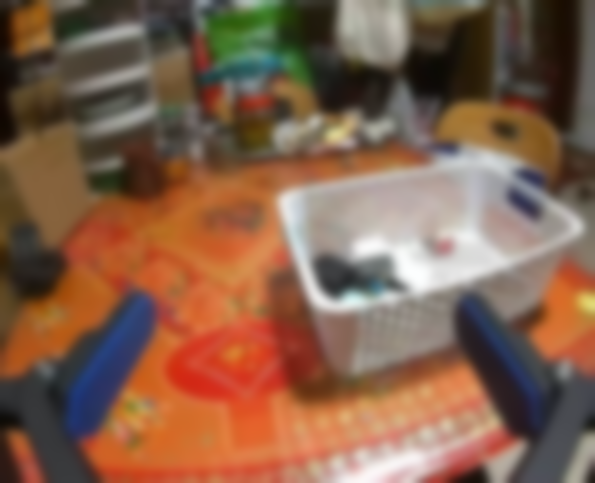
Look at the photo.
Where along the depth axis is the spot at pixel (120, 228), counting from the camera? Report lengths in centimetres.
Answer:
67.8
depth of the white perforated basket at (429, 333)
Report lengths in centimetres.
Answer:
32.5
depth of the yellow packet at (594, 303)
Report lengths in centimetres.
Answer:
38.1
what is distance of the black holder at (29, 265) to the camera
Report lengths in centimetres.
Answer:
49.2
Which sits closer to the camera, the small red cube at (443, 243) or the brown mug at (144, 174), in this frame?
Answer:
small red cube
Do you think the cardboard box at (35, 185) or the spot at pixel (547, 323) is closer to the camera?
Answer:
spot at pixel (547, 323)
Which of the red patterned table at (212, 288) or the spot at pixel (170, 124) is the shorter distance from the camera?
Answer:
red patterned table at (212, 288)
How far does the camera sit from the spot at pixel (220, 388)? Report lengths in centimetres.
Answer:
37.4
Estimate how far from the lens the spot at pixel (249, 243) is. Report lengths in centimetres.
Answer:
61.3
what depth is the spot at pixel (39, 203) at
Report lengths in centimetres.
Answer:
56.4
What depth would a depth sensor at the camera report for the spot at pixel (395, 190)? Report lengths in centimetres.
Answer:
49.2
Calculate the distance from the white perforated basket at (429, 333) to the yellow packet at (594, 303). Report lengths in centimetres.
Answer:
31.6
